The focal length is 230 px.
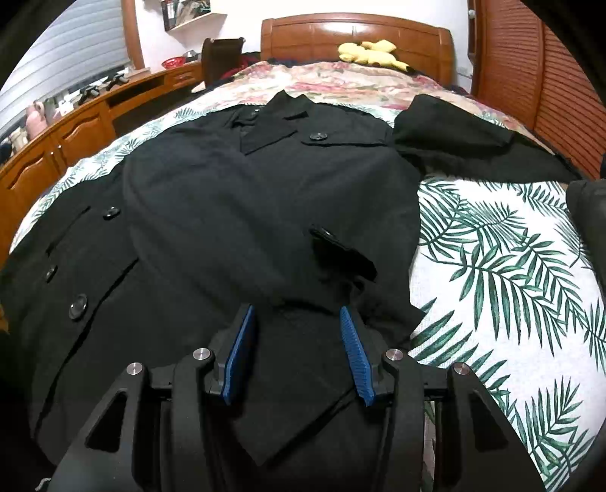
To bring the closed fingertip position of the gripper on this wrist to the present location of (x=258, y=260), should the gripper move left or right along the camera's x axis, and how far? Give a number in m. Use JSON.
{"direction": "left", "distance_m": 0.024}

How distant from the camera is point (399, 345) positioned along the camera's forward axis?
0.102 metres

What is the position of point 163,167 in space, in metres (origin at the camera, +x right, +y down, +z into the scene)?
(-0.172, -0.108, 0.252)

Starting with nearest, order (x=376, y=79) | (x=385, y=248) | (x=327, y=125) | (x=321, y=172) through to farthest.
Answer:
(x=385, y=248), (x=321, y=172), (x=327, y=125), (x=376, y=79)

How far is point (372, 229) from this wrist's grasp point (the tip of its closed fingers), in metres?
0.078

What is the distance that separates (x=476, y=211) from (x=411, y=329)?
16.7 cm

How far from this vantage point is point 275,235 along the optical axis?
15.3 centimetres

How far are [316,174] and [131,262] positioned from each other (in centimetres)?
18.0

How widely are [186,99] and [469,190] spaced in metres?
1.779

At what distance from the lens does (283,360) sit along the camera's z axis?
0.331 feet

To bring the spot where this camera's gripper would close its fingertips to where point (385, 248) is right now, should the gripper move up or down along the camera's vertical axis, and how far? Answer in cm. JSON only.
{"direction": "up", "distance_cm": 3.8}

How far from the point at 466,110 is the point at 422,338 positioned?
657 millimetres

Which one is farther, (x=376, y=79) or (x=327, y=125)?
(x=376, y=79)

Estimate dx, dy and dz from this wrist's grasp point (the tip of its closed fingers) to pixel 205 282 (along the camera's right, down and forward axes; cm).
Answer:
(-5.5, -1.8, 0.1)

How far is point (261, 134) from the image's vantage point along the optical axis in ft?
1.047

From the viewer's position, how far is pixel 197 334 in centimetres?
10.8

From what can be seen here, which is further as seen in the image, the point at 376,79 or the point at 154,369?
the point at 376,79

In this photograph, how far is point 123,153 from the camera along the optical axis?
39.4 cm

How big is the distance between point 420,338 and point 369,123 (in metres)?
0.320

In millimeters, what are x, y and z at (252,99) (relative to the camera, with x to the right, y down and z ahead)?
(-136, -476, 609)

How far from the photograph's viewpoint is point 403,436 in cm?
4.0

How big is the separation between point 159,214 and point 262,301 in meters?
0.142

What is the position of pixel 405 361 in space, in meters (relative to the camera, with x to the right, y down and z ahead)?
(0.039, 0.040, 0.069)

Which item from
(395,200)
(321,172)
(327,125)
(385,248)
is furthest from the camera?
(327,125)

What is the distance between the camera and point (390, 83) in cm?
88.8

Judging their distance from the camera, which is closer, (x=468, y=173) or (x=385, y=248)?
(x=385, y=248)

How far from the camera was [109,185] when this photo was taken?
0.852 feet
